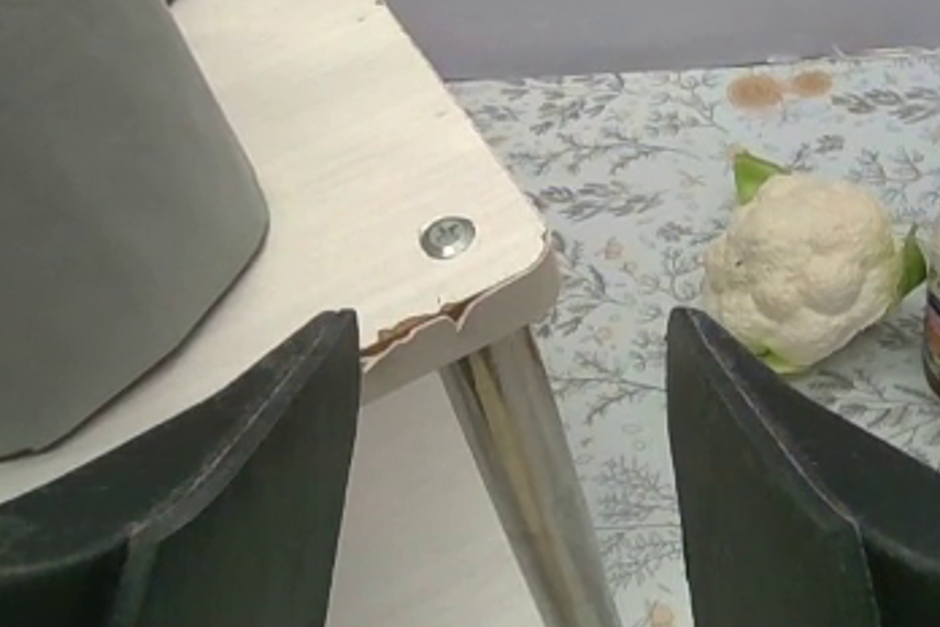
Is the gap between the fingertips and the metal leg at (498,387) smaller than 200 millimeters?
yep

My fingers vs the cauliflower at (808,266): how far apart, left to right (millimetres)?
right 150

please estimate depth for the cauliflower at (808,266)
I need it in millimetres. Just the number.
549

